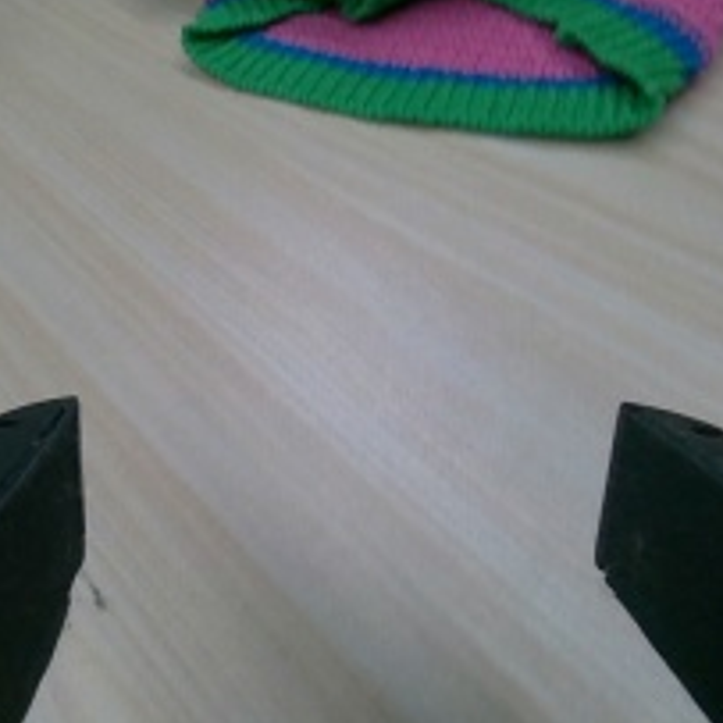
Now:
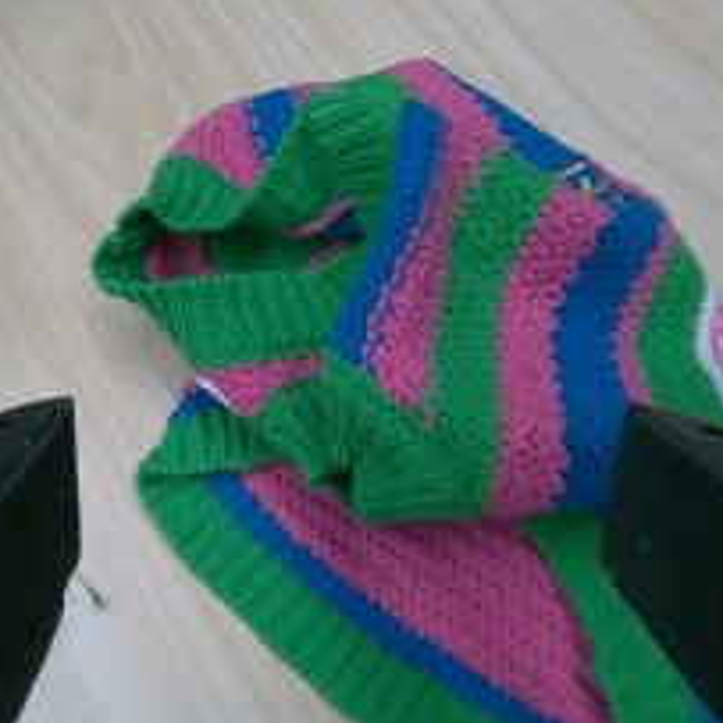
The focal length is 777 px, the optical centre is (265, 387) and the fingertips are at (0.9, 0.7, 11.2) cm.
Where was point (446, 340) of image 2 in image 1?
out of view
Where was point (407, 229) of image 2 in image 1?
out of view
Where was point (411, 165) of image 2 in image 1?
out of view
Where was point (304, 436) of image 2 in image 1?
out of view
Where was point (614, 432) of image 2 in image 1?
out of view
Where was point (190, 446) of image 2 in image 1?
[220, 17]
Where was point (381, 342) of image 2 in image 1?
out of view
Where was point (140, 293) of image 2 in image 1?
out of view
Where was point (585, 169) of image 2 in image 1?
out of view
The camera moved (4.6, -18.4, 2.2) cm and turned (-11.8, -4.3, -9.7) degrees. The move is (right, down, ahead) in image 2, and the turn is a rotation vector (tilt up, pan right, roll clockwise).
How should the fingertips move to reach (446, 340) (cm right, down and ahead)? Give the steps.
Match in image 1: out of view, so can't triangulate
Estimated depth ≈ 16.1 cm
Right of the camera = (x − centre x) × depth / focal length = (446 − 265) × 16.1 / 777 = 3.8 cm
Down from the camera = (y − centre y) × depth / focal length = (340 − 387) × 16.1 / 777 = -1.0 cm
From the fingertips = (right, down, depth) − fingertips = (3.8, -1.0, 16.1) − (0.9, 0.7, 11.2) = (2.9, -1.7, 4.9) cm
Would the fingertips close on that exact spot? no
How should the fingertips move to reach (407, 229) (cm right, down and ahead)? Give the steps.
Match in image 1: out of view, so can't triangulate
Estimated depth ≈ 15.9 cm
Right of the camera = (x − centre x) × depth / focal length = (407 − 265) × 15.9 / 777 = 2.9 cm
Down from the camera = (y − centre y) × depth / focal length = (229 − 387) × 15.9 / 777 = -3.2 cm
From the fingertips = (right, down, depth) − fingertips = (2.9, -3.2, 15.9) − (0.9, 0.7, 11.2) = (2.0, -3.9, 4.7) cm
Would the fingertips close on that exact spot? no
